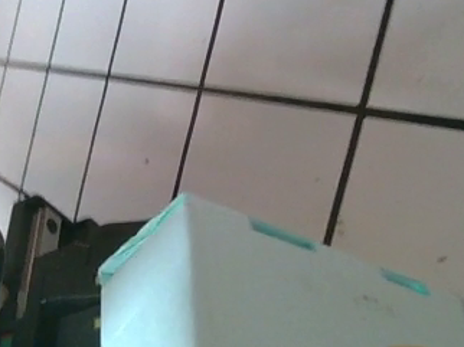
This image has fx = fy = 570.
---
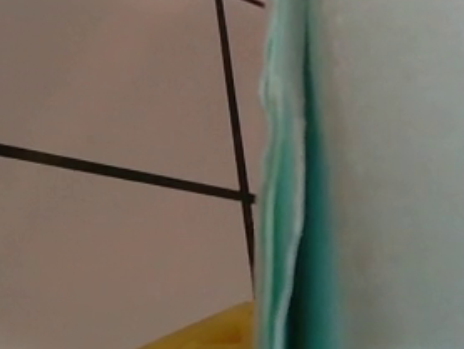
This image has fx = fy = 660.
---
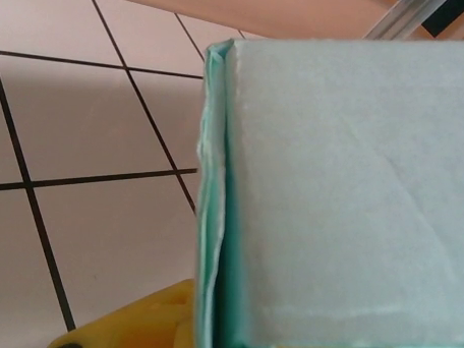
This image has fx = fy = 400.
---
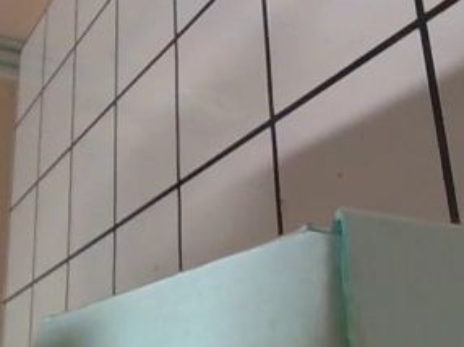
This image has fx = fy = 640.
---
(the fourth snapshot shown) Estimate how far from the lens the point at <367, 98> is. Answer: About 10.0in
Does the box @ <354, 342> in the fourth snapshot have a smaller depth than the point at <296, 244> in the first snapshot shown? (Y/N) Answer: Y
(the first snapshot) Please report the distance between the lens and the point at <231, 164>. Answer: About 10.5in
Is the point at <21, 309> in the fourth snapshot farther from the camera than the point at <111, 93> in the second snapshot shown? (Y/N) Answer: Y
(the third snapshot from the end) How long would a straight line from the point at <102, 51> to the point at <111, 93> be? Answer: About 0.7in
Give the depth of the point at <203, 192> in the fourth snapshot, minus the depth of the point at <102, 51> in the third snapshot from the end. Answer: 5.6in
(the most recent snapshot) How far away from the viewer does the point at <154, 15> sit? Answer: About 18.3in
